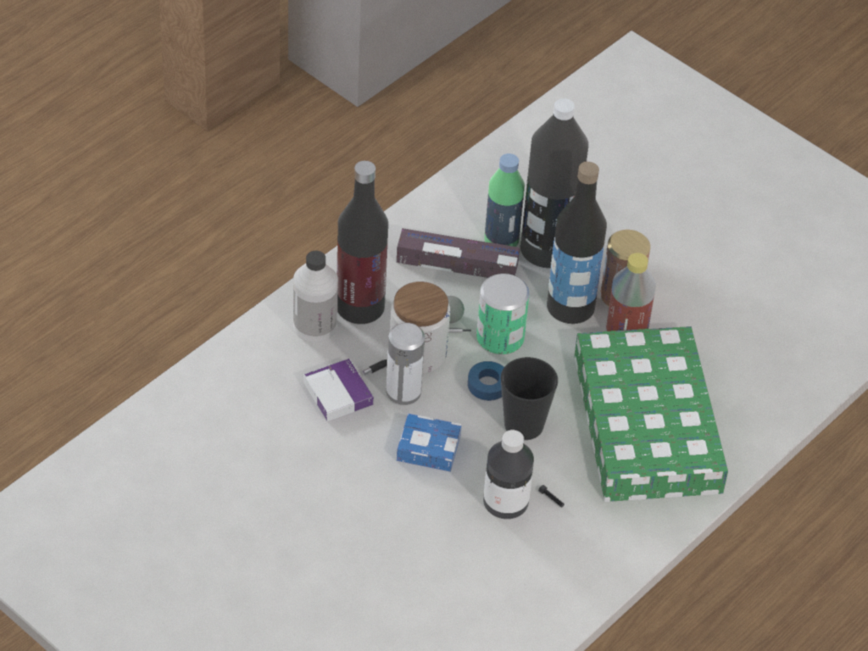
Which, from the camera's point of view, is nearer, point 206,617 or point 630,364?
point 206,617

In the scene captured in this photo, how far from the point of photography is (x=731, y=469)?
3.537 meters

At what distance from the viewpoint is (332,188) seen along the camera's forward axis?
5009 mm

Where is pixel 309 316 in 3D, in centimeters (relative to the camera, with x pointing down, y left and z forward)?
(-1.3, 18.7, 361.9)

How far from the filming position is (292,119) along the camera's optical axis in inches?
202.44

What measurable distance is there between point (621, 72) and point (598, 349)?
68.4 cm

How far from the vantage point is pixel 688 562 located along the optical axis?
441.2cm

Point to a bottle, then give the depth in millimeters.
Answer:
(362, 252), 3571 millimeters

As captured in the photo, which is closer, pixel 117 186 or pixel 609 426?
pixel 609 426

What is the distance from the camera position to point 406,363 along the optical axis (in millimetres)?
3511

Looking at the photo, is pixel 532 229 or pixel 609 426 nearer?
pixel 609 426

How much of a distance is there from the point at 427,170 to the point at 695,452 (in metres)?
1.699

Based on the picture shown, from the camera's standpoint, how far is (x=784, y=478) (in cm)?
455.3

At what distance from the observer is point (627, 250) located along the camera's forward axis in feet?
11.986

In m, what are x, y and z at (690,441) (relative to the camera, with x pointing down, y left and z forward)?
(0.169, -0.374, 3.498)

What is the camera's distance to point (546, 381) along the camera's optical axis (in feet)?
11.590

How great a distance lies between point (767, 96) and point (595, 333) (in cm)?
177.7

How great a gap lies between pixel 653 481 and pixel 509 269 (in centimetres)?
46.6
